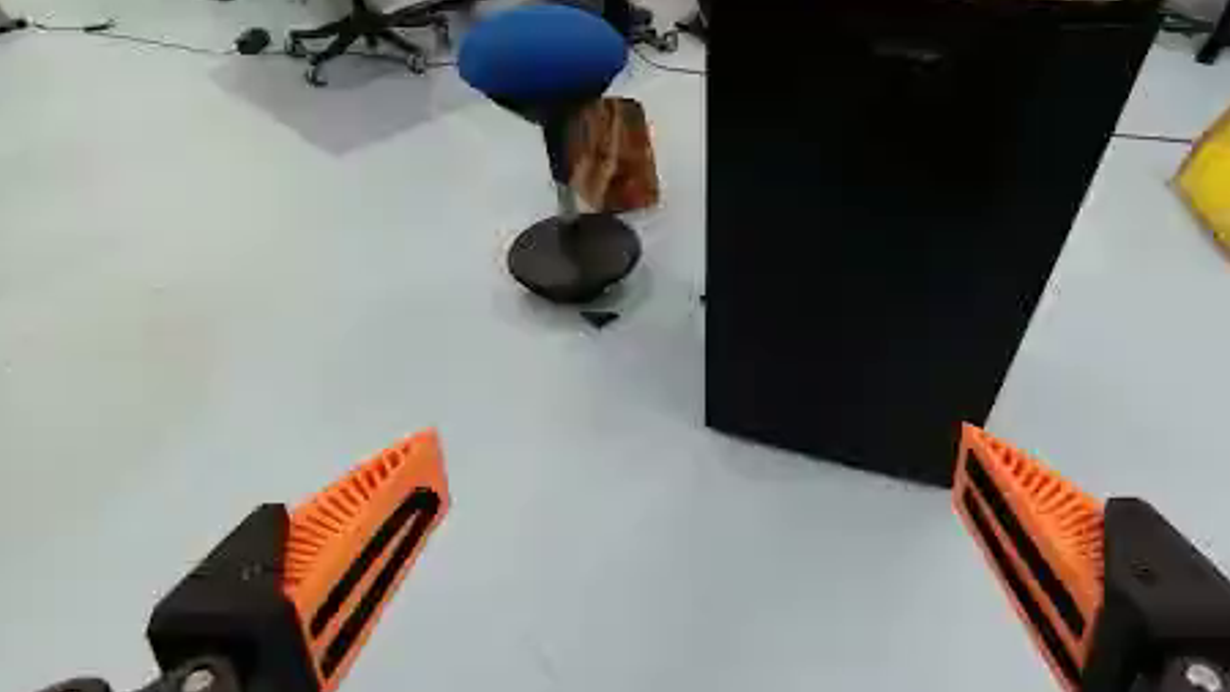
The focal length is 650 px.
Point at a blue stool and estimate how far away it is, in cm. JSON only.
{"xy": [542, 61], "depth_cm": 111.5}
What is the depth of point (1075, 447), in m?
1.15
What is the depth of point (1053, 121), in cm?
69.2
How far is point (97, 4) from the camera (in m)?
3.43
